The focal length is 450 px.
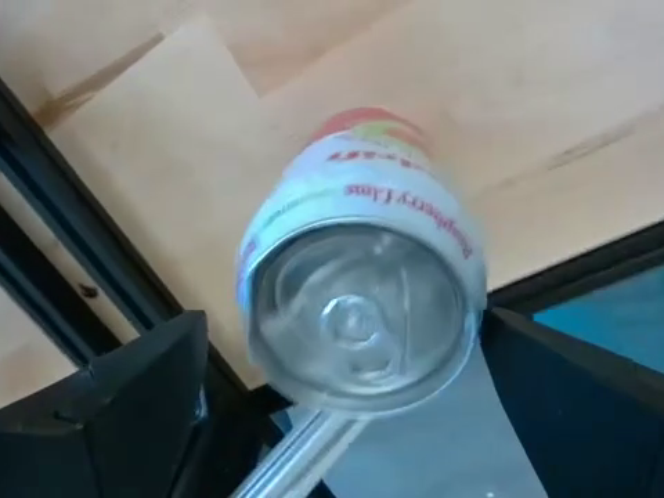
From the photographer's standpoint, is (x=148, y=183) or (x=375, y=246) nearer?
(x=375, y=246)

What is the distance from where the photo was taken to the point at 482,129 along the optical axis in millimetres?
195

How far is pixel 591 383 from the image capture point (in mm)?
73

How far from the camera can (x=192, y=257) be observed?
0.247m

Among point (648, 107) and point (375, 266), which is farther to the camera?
point (648, 107)

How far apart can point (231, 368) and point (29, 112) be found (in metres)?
0.181

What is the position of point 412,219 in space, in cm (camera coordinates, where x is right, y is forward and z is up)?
(1.7, 9.8, 0.6)

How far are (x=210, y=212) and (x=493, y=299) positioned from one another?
0.150 metres

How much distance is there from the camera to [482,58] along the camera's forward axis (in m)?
0.184

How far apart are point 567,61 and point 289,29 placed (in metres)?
0.113

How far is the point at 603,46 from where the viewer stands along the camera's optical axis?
0.577 ft

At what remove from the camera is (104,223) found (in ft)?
0.781

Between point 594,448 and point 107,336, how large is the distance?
272 millimetres

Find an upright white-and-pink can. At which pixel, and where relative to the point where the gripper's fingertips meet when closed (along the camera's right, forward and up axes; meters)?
[361, 277], offset (0.003, -0.007, 0.014)

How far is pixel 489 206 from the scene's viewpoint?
0.209 meters

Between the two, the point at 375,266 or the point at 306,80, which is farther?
the point at 306,80

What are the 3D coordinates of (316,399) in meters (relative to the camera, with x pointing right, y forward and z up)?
(-0.004, 0.110, -0.037)

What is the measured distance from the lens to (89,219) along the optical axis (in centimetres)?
23.2
